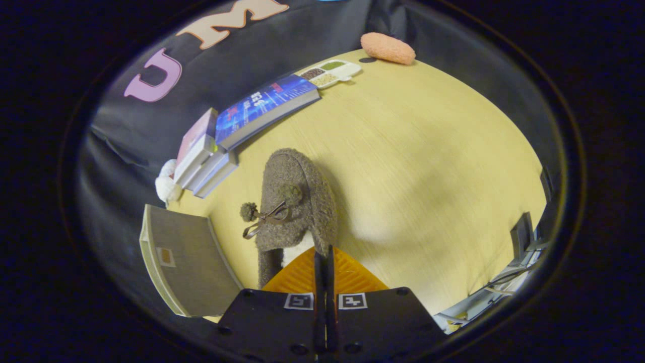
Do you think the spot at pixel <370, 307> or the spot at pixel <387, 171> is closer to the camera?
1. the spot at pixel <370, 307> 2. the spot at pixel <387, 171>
1.
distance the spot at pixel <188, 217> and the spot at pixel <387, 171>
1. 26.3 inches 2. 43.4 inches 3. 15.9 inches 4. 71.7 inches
3.
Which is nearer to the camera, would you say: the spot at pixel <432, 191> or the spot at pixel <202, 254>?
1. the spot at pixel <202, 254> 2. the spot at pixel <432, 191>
2.
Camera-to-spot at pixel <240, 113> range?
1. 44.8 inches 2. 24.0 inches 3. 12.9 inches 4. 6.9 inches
3.
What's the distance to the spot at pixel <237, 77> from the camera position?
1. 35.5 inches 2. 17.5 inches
2.
